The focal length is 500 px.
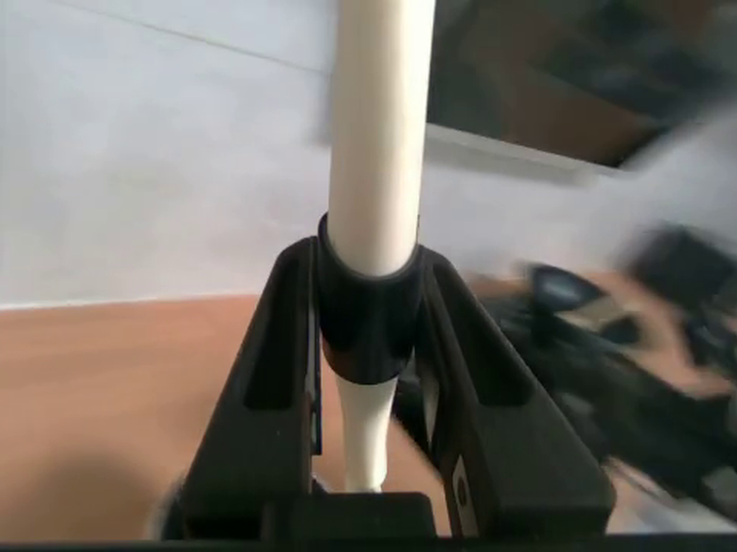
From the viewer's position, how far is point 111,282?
680mm

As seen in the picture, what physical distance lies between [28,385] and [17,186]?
0.23 m

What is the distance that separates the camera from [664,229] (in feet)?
6.50

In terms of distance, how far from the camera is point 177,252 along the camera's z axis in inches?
28.21

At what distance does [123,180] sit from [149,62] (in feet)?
0.50

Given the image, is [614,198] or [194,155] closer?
[194,155]

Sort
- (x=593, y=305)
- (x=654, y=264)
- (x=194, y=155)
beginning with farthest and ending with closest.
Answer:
(x=654, y=264), (x=593, y=305), (x=194, y=155)

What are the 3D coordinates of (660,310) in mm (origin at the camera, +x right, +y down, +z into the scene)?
(1046, 125, 1841)

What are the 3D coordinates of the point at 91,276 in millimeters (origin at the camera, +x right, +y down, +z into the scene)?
(-391, 1, 657)

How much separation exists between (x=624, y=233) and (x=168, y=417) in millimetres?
1710

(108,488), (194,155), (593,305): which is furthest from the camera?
(593,305)

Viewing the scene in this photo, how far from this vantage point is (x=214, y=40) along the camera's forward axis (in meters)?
0.55

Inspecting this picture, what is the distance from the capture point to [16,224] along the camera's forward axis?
1.799ft

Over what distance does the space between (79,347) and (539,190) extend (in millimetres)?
1071

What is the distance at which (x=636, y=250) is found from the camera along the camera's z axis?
2024 mm

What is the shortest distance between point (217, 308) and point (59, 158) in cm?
32.9

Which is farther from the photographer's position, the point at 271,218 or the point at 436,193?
the point at 436,193

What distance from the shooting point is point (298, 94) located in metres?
0.67

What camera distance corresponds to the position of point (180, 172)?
633 mm

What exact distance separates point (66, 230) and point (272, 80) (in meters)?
0.33

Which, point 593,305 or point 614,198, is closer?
point 593,305

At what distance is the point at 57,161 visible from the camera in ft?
1.75

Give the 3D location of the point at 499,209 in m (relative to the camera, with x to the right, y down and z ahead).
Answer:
(0.308, -0.159, 1.202)
